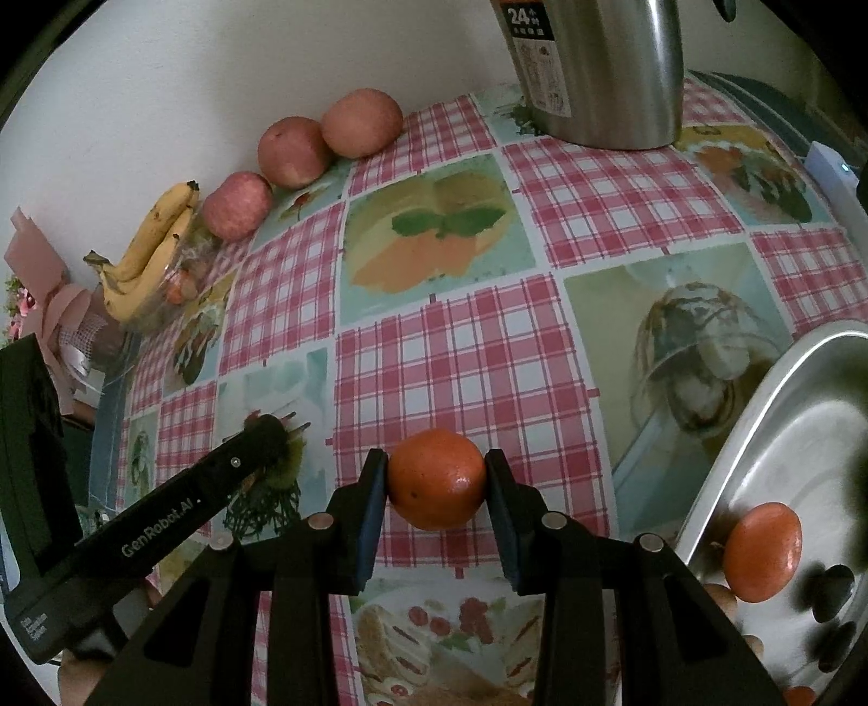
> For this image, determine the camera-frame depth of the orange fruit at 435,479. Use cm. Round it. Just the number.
10
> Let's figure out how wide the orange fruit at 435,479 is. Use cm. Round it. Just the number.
3
